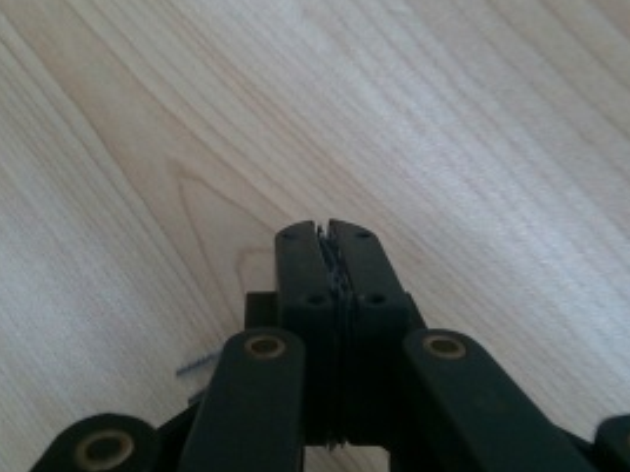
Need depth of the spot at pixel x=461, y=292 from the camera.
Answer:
13.5 cm.
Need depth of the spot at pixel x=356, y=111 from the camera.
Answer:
13.9 cm.
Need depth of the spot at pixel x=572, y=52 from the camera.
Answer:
13.6 cm.
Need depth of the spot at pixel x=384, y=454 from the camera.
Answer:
13.5 cm.
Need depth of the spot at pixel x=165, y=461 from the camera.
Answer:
5.6 cm.
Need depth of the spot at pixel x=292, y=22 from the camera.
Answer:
14.1 cm.
